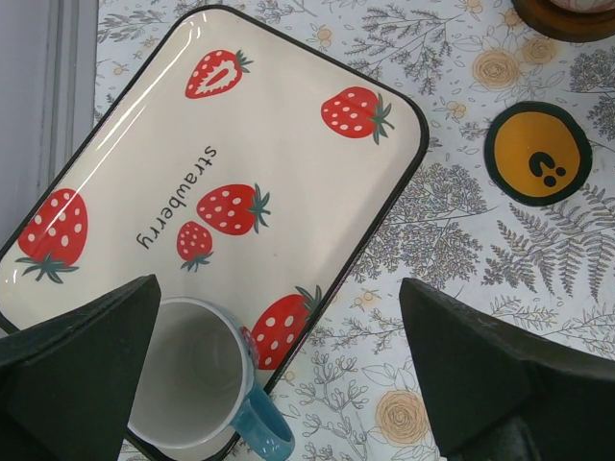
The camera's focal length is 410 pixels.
Report the depth value at the orange coaster at (537, 151). Round it.
Answer:
around 34 centimetres
gripper aperture needed for the orange coaster at (537, 151)? Round it.
Answer:
around 8 centimetres
